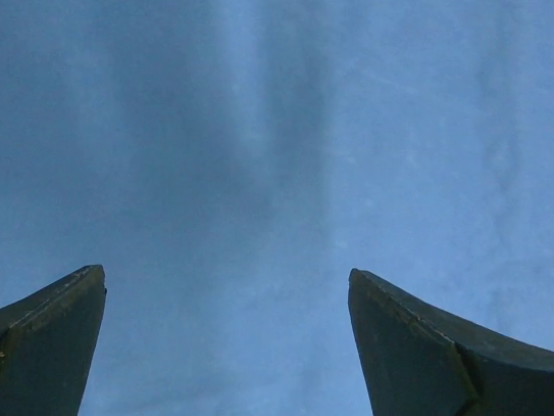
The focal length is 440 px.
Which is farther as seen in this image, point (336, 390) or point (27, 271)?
point (336, 390)

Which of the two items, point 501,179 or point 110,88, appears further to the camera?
point 501,179

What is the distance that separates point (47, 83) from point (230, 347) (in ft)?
0.474

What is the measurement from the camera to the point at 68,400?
11.1 centimetres

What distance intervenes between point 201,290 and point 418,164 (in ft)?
0.362

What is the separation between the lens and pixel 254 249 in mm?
197

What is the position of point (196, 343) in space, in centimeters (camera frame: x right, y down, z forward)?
(-4.0, 6.8, 21.4)

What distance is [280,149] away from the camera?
18.2 cm

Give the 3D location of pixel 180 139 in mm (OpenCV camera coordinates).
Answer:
(-40, -28, 177)

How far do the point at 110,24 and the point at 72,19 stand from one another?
0.046 feet

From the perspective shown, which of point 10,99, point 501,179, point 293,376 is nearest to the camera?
point 10,99

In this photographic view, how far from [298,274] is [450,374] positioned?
12.1 cm

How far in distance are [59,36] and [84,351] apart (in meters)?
0.116

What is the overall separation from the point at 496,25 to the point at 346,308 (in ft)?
0.427

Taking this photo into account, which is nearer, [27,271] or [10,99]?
[10,99]

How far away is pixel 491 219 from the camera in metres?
0.200

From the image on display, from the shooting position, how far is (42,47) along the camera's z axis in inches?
6.35

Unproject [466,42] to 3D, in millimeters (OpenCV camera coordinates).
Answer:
(70, -61, 173)

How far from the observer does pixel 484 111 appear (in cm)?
18.3

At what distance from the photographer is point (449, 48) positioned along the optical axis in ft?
0.569

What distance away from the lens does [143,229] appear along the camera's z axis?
190 millimetres

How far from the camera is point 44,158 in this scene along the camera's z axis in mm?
176

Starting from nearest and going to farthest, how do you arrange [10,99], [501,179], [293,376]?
[10,99], [501,179], [293,376]
